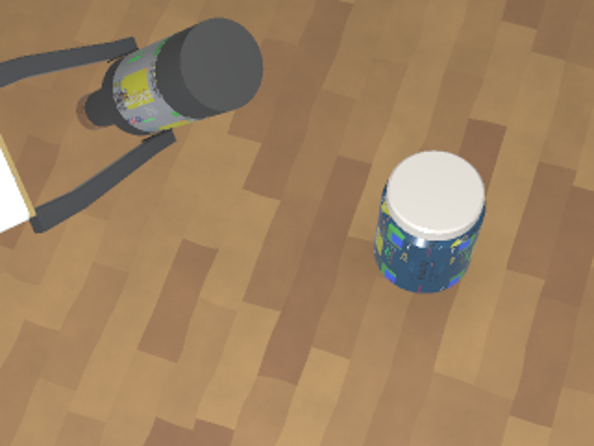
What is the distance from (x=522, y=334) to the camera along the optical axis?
3.553 ft

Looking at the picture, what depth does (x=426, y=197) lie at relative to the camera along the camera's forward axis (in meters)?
1.026

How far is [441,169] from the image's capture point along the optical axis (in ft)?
3.409

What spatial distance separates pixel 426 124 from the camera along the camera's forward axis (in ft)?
3.878

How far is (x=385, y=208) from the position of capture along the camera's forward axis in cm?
104.1

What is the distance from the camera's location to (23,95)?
3.901ft

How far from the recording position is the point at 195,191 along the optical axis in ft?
3.750

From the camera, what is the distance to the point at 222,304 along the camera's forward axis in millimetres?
1089

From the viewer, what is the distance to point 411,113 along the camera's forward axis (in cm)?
118.8
